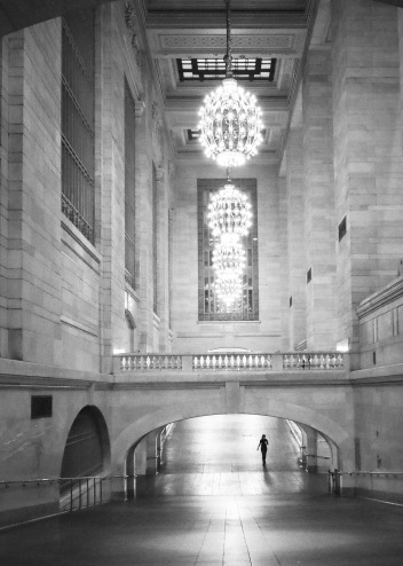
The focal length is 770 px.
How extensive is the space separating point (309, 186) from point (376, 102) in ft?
23.6

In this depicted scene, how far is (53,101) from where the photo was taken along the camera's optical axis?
15.6 metres

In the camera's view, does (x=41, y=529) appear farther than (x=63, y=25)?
No

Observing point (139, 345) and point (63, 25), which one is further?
point (139, 345)

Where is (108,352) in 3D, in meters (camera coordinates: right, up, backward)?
(-2.54, -1.89, -20.97)

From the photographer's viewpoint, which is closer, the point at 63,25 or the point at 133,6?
the point at 63,25

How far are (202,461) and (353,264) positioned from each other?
32.9 ft

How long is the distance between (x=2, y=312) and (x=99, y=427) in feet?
28.2

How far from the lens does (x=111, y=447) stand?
20.7 m

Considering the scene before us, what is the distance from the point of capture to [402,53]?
52.3 feet

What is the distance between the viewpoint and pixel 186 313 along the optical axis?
46.0 m

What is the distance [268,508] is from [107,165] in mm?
10855

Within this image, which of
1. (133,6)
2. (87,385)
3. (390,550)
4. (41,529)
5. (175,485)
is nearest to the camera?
(390,550)

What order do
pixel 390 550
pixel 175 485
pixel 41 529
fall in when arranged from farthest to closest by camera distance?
pixel 175 485 > pixel 41 529 > pixel 390 550

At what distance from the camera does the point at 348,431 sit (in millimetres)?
20440

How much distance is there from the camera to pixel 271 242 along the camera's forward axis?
151 ft

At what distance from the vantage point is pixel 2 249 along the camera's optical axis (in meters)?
12.7

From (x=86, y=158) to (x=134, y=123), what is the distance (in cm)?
951

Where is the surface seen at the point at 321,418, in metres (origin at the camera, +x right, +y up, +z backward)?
(3.25, -3.69, -20.69)

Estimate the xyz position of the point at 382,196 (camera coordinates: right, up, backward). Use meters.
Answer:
(5.00, 2.38, -20.98)

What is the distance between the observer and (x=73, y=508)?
1636 centimetres

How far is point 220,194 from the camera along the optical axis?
966 inches

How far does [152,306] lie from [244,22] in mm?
12119
